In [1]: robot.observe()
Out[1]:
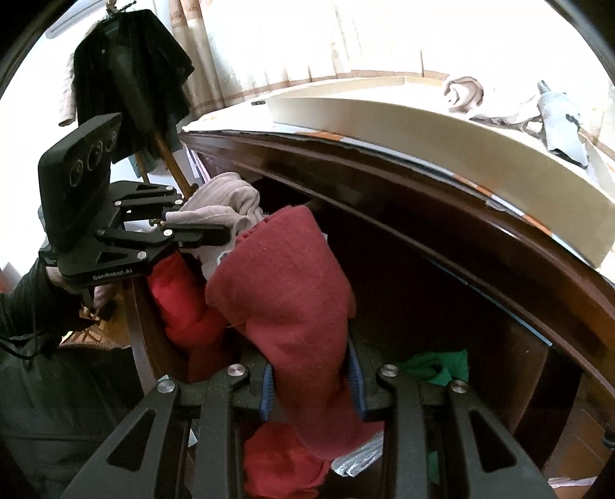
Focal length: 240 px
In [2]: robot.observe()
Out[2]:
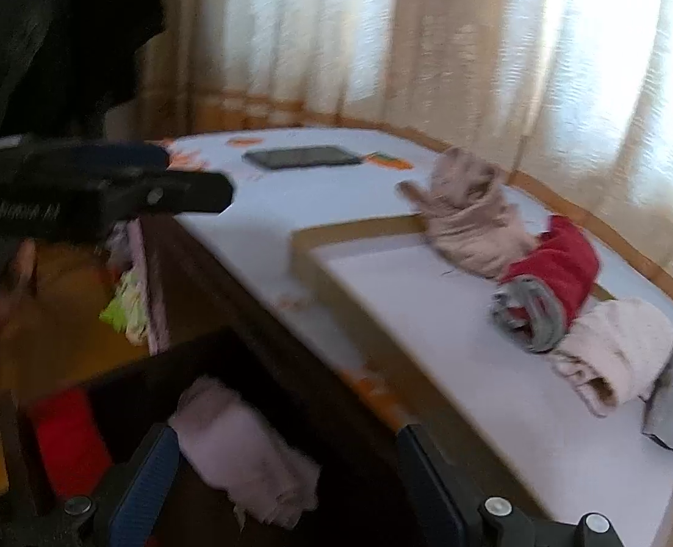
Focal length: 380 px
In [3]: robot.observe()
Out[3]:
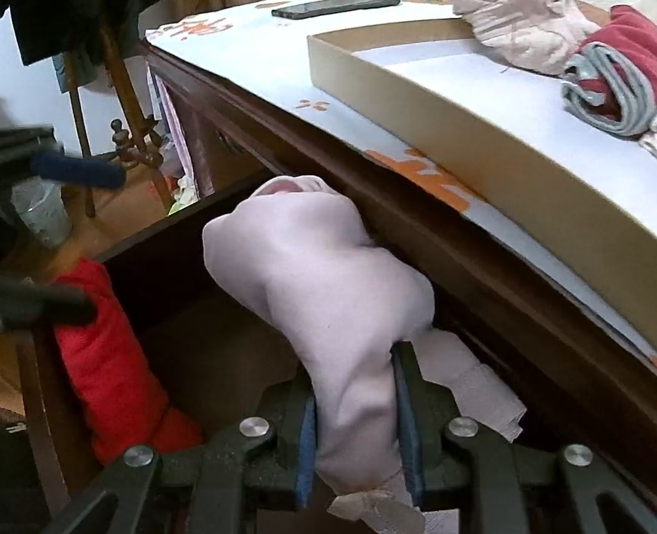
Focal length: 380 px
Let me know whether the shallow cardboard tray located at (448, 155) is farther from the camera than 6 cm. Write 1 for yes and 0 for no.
1
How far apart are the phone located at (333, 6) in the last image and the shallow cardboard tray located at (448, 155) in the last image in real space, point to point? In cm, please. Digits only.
35.3
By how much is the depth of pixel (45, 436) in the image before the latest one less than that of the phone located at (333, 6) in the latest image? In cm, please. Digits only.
19.4
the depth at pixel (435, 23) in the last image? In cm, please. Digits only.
20.3
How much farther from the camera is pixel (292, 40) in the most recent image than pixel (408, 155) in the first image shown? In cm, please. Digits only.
16.7
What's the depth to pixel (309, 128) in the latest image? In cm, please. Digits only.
14.6
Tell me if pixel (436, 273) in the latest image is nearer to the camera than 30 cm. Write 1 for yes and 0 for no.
1
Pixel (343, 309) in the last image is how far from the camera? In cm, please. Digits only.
9.6
